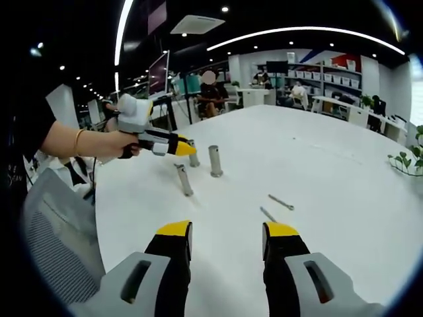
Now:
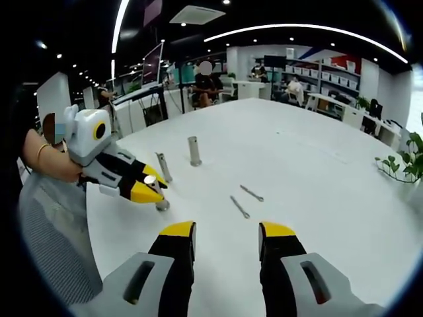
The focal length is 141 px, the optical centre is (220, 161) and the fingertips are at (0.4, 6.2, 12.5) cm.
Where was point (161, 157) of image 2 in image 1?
[182, 169]
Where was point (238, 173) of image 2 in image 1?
[259, 181]
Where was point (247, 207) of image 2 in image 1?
[278, 216]
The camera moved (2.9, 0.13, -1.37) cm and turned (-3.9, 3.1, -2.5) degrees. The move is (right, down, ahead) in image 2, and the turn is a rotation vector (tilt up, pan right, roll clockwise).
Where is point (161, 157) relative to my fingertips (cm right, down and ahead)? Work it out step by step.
Same point in image 1: (182, 169)
Lens distortion: too large to triangulate
Estimated depth ≈ 23.8 cm
Right of the camera ≈ -10.6 cm
Down from the camera ≈ -0.7 cm
Offset = (right, down, depth) − fingertips = (-10.6, -0.7, 23.8) − (0.4, 6.2, 12.5) = (-11.0, -6.9, 11.3) cm
Would the fingertips close on that exact spot? no
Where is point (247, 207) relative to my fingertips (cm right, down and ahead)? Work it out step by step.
Same point in image 1: (278, 216)
Lens distortion: too large to triangulate
Estimated depth ≈ 21.5 cm
Right of the camera ≈ 4.4 cm
Down from the camera ≈ 7.4 cm
Offset = (right, down, depth) − fingertips = (4.4, 7.4, 21.5) − (0.4, 6.2, 12.5) = (4.0, 1.2, 9.0) cm
Would the fingertips close on that exact spot? no
